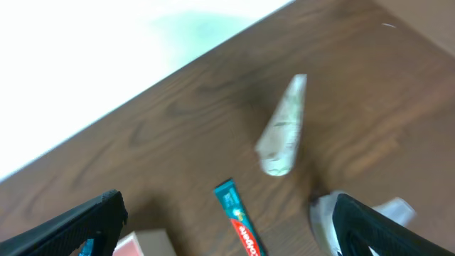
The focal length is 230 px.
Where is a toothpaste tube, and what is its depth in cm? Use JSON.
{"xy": [226, 193], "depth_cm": 36.9}
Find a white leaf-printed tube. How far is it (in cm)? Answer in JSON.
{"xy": [277, 146], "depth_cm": 21.8}
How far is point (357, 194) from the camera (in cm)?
34.1
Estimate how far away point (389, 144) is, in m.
0.357
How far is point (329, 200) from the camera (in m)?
0.253
